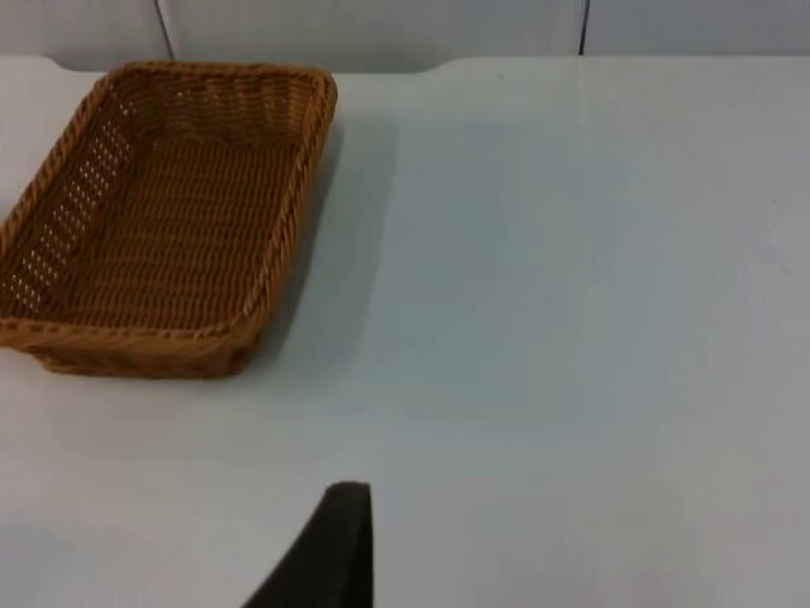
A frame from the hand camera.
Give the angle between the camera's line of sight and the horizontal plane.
47 degrees
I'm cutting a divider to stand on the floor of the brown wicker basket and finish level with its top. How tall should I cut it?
5cm
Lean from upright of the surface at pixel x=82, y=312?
88 degrees
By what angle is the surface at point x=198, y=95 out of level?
78 degrees
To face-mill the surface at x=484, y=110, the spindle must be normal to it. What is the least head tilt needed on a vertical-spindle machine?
0 degrees
